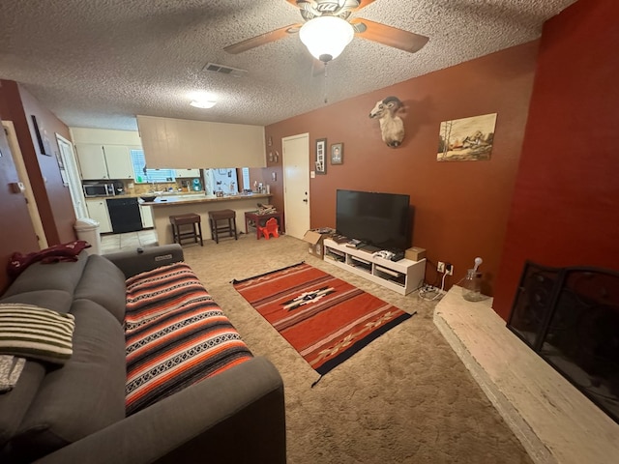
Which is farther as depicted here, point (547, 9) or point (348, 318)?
point (348, 318)

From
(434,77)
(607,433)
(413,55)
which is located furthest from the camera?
(434,77)

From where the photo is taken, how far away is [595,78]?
1.37 metres

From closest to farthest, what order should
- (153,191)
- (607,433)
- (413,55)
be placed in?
(607,433) → (413,55) → (153,191)

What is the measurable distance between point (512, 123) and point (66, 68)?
3951 millimetres

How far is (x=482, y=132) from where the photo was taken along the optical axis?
2277mm

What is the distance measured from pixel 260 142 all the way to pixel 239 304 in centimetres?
403

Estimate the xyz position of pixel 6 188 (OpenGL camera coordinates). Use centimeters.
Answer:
(-225, 33, -184)

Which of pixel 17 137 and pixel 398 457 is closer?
pixel 398 457

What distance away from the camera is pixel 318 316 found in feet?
7.95

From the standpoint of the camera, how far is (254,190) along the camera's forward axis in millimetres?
6168

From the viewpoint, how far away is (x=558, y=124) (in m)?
1.58

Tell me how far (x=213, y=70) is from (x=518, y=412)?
3404 mm

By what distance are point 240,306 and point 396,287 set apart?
5.74 feet

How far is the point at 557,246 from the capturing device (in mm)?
1597

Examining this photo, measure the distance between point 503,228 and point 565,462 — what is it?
1.69 meters

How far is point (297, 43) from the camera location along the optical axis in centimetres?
188

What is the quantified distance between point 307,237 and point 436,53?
2.76 metres

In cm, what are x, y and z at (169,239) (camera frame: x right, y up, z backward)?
(-273, -14, -485)

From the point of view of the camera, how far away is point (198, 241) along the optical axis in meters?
5.07

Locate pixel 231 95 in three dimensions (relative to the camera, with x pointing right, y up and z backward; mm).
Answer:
(-1000, 1758, -3188)

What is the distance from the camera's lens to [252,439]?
95 cm

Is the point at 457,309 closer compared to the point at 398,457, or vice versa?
the point at 398,457
